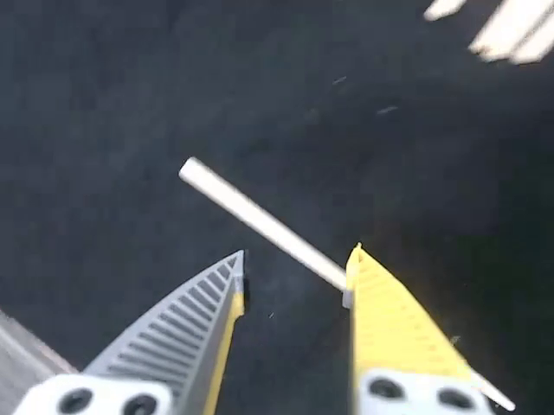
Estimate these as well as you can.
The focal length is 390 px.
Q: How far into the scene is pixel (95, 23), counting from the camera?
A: 16.9 cm
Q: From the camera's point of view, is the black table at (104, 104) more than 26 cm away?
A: no
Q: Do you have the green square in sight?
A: no
